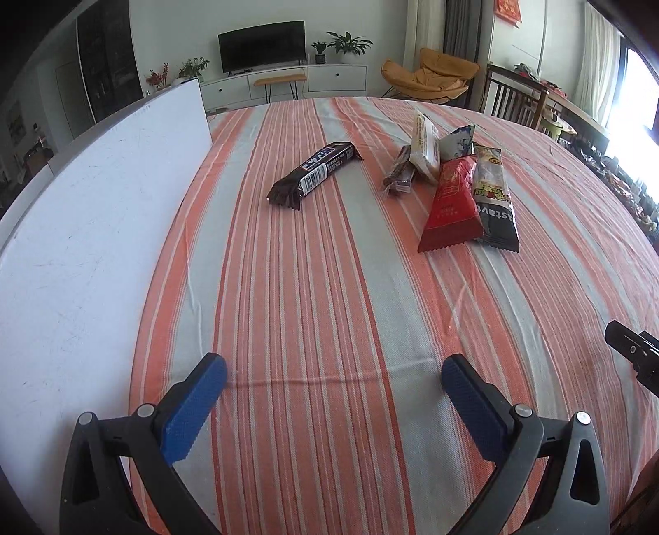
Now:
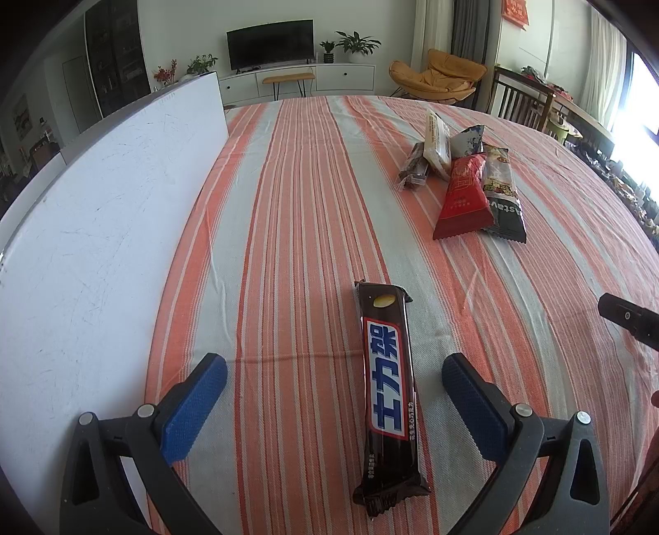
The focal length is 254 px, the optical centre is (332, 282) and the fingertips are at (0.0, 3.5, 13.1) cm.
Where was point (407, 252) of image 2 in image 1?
[389, 267]
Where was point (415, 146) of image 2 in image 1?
[402, 149]
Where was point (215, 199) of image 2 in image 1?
[194, 213]
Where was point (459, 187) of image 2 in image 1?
[446, 193]
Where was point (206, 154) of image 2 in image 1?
[187, 165]
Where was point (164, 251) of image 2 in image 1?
[142, 271]
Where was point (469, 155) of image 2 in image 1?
[459, 157]
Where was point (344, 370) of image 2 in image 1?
[319, 396]
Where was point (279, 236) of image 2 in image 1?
[256, 252]
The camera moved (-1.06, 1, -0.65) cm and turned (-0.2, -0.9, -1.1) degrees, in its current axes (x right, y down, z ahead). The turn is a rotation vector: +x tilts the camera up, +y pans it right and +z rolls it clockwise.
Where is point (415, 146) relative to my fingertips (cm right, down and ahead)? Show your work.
Same point in image 1: (402, 149)
Lens distortion: too large to triangulate
Depth by eye ≈ 22.9 cm
Right of the camera ≈ 8.7 cm
Down from the camera ≈ -14.4 cm
From the fingertips = (right, down, depth) - fingertips = (8.7, -14.4, 22.9) - (0.0, 3.5, 13.1) = (8.7, -17.9, 9.8) cm
Between the fingers? no
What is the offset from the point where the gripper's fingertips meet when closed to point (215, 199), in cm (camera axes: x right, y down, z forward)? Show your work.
Same point in image 1: (194, 213)
Lens distortion: too large to triangulate
Depth by eye ≈ 19.0 cm
Right of the camera ≈ -9.9 cm
Down from the camera ≈ -7.0 cm
From the fingertips = (right, down, depth) - fingertips = (-9.9, -7.0, 19.0) - (0.0, 3.5, 13.1) = (-9.9, -10.5, 5.9) cm
Between the fingers? no
